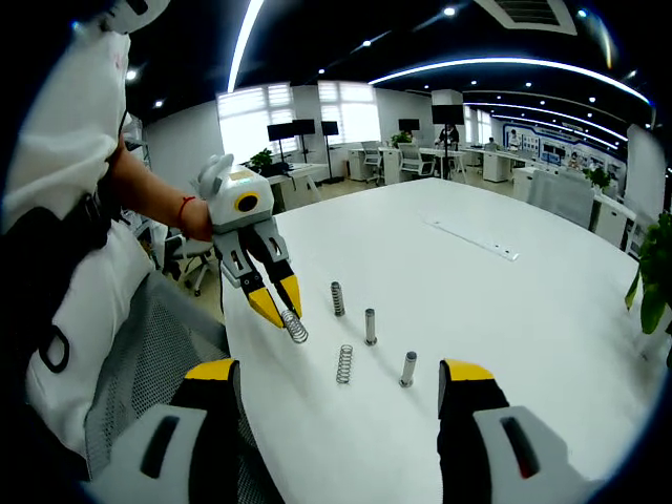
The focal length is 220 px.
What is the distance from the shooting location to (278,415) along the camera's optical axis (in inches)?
8.20

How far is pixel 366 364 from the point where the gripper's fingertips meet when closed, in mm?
160

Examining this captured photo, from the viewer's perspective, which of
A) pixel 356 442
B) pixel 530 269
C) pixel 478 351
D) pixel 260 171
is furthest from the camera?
pixel 260 171

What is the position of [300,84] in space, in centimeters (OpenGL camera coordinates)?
(-86.9, 389.3, -370.3)

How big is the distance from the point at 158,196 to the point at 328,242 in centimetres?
42.7

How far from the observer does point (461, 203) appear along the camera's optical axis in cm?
76.5

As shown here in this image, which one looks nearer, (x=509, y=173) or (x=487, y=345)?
(x=487, y=345)

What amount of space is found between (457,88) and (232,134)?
18.623ft

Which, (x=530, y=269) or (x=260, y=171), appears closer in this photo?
(x=530, y=269)

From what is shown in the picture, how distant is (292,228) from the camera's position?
71.0 cm

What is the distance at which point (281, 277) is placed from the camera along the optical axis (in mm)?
248

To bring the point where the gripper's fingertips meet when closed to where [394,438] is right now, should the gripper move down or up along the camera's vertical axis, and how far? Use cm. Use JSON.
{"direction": "down", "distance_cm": 12.5}

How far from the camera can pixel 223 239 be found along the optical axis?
0.781 feet

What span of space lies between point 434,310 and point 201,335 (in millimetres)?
388

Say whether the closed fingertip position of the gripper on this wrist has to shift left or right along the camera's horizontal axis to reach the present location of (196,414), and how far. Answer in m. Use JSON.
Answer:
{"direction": "left", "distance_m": 0.075}

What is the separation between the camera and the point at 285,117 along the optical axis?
3.918m

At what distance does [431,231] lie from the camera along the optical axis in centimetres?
57.4

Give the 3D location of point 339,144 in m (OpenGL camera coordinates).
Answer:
(-0.010, 2.727, -4.704)

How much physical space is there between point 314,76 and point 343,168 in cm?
238.7

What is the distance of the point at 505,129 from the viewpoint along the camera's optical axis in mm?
5010

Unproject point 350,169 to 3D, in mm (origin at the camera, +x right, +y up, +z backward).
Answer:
(236, 2128, -4885)

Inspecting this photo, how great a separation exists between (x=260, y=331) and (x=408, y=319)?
238mm

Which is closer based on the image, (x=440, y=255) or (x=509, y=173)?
(x=440, y=255)

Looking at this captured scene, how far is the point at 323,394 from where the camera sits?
0.764ft

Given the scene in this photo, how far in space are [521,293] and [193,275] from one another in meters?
2.574

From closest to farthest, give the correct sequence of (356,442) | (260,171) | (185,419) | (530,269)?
1. (185,419)
2. (356,442)
3. (530,269)
4. (260,171)

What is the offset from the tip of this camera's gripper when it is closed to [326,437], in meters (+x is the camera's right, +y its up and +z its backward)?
(-0.019, -0.129, -0.057)
